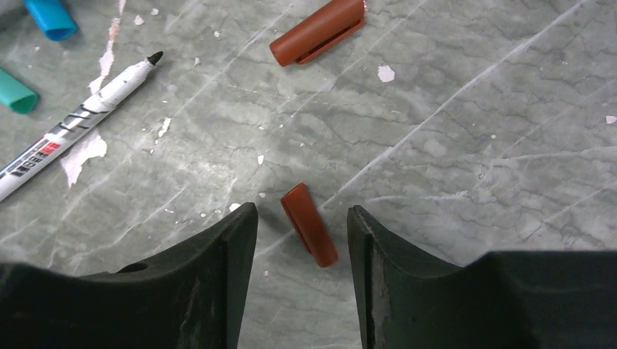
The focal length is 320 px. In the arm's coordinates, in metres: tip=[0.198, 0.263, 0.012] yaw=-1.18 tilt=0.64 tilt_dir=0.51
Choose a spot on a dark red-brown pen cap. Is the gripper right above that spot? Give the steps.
Dark red-brown pen cap: pixel (296, 201)
Where the gripper would land: (302, 212)
Error right in the picture ≈ -0.002 m
Error up in the picture ≈ 0.005 m
Picture right, in the arm's axes = (cos(yaw), sin(yaw)) = (cos(-1.18), sin(-1.18)) = (0.381, -0.925)
Picture up, in the arm's axes = (-sin(yaw), cos(yaw)) = (0.925, 0.381)
Move = error right × picture right + error up × picture up = -0.002 × (0.381, -0.925) + 0.005 × (0.925, 0.381) = (0.004, 0.004) m
Goal = tip + move = (0.198, 0.263) + (0.004, 0.004) = (0.202, 0.267) m
Distance to move = √(0.004² + 0.004²) = 0.006 m
Lined up (within 0.02 m)? 0.006 < 0.02, so yes
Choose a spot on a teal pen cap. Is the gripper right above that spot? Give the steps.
Teal pen cap: pixel (18, 97)
Where the gripper would land: (302, 212)
Error right in the picture ≈ -0.131 m
Error up in the picture ≈ 0.053 m
Picture right, in the arm's axes = (cos(yaw), sin(yaw)) = (cos(-1.18), sin(-1.18)) = (0.381, -0.925)
Picture up, in the arm's axes = (-sin(yaw), cos(yaw)) = (0.925, 0.381)
Move = error right × picture right + error up × picture up = -0.131 × (0.381, -0.925) + 0.053 × (0.925, 0.381) = (-0.001, 0.141) m
Goal = tip + move = (0.198, 0.263) + (-0.001, 0.141) = (0.197, 0.404) m
Distance to move = √((-0.001)² + 0.141²) = 0.141 m
Lined up (within 0.02 m)? 0.141 ≥ 0.02, so no
